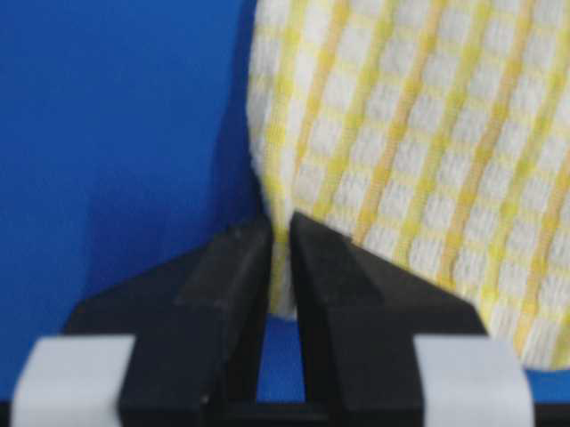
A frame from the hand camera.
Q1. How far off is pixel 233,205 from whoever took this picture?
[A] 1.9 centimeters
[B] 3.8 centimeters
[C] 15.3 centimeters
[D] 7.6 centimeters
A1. [C] 15.3 centimeters

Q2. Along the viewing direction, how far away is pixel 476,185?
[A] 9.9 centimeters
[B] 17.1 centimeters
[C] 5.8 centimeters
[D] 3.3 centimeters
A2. [B] 17.1 centimeters

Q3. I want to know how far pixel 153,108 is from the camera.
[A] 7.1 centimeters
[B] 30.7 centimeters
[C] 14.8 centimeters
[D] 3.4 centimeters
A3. [C] 14.8 centimeters

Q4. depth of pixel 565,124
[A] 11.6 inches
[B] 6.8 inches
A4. [B] 6.8 inches

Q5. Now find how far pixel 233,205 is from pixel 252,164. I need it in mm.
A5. 12 millimeters

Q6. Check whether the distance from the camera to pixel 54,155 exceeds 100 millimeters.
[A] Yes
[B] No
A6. [A] Yes

